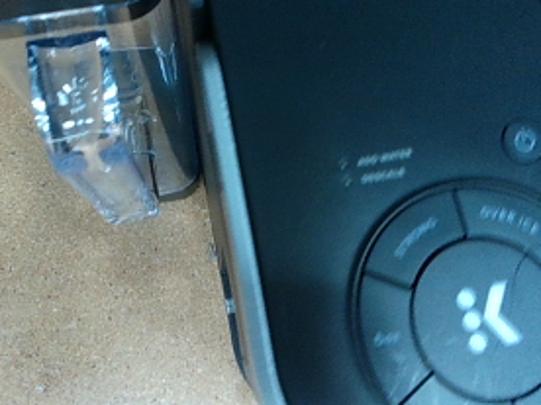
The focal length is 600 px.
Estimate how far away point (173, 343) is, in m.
0.444
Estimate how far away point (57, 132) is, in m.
0.203
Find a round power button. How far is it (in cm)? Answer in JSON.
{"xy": [522, 135], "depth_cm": 16.6}
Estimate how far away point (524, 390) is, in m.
0.147
